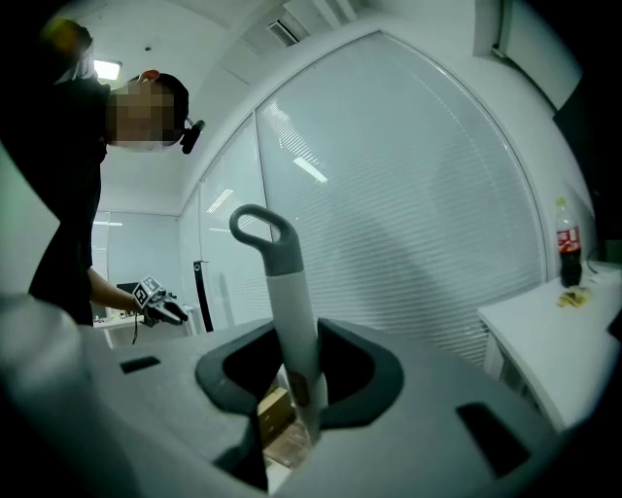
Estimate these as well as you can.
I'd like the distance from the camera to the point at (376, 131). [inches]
19
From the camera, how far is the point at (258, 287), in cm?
89
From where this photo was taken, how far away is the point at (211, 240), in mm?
1285
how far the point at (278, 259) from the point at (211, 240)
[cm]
151
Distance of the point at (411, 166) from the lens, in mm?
421
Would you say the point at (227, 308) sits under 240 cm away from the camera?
Yes.
